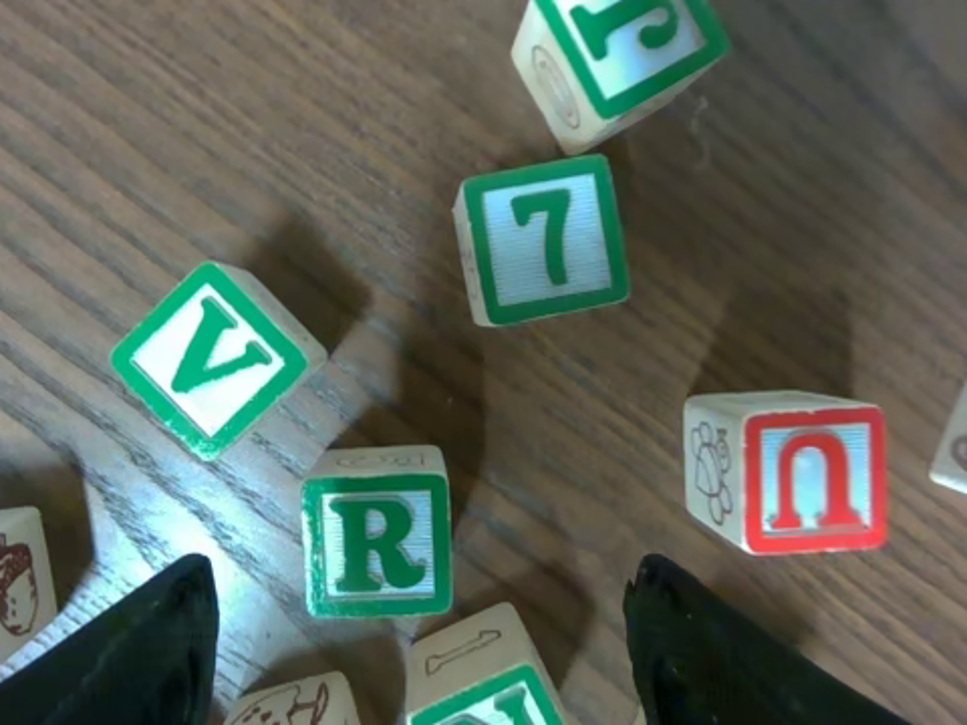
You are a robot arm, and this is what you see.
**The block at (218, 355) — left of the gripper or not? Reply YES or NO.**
YES.

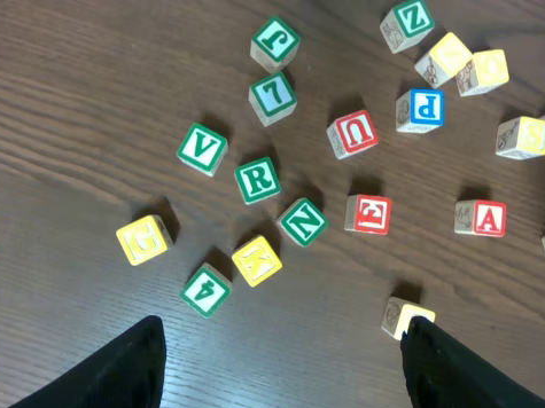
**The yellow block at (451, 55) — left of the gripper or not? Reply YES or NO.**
NO.

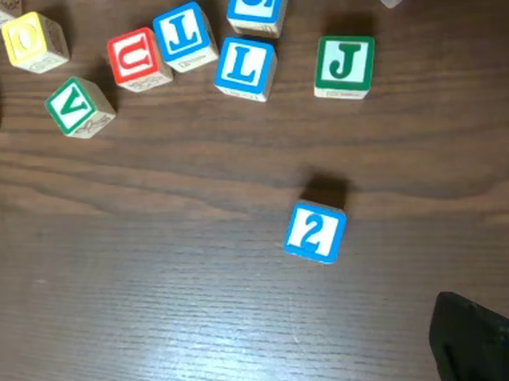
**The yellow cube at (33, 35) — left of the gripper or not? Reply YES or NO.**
YES.

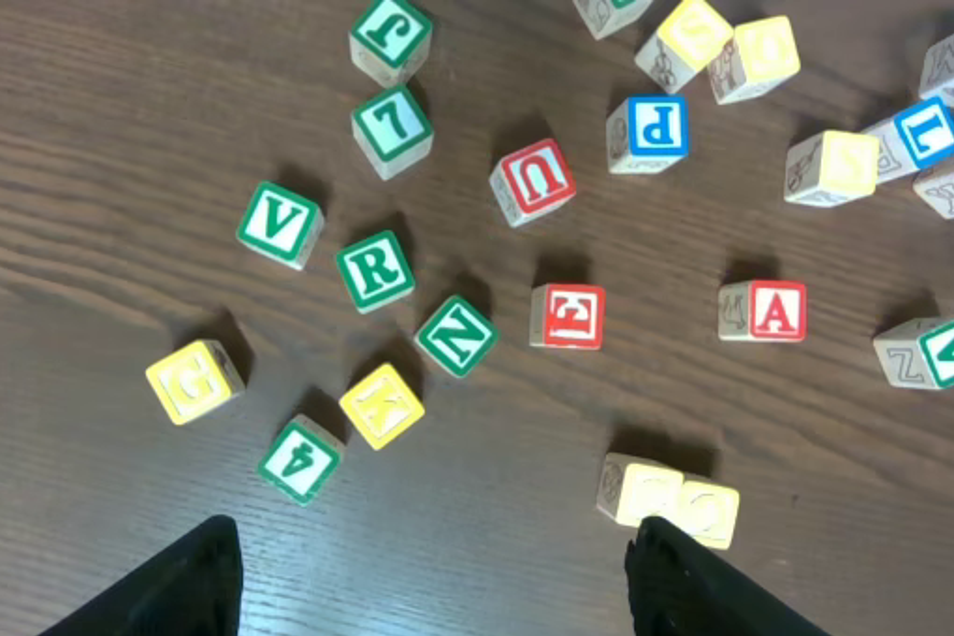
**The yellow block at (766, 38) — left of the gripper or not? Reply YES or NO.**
NO.

